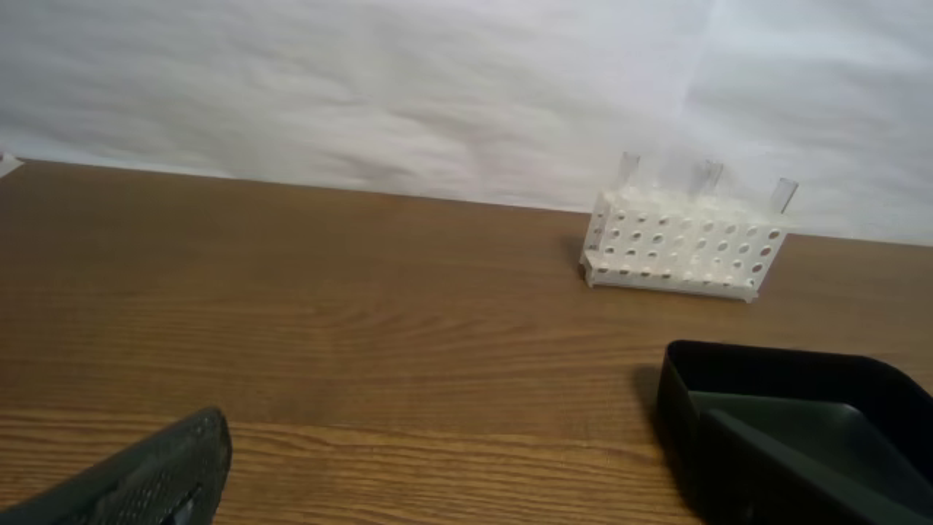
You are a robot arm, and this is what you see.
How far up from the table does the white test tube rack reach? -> 9.1 cm
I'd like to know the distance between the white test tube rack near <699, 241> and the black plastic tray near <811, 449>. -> 20.0 cm
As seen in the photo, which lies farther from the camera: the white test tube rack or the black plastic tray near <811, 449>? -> the white test tube rack
